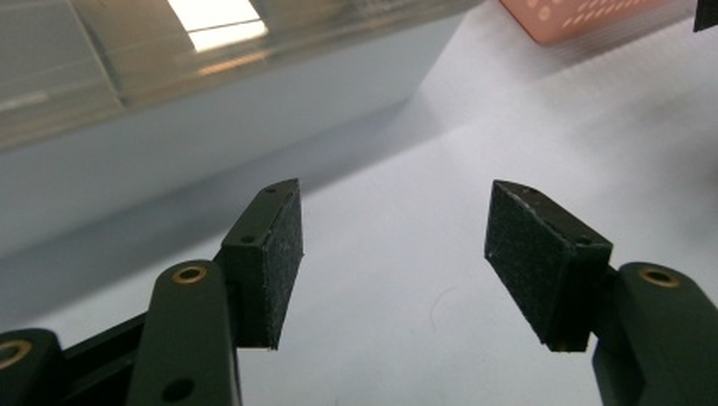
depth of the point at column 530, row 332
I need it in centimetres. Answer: 19.7 centimetres
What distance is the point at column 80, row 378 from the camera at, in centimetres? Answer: 6.2 centimetres
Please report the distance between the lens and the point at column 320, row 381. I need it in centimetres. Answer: 16.4 centimetres
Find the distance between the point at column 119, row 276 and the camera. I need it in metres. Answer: 0.161 metres
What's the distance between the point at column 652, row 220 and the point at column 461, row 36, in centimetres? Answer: 19.4 centimetres
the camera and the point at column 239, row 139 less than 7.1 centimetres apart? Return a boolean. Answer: false
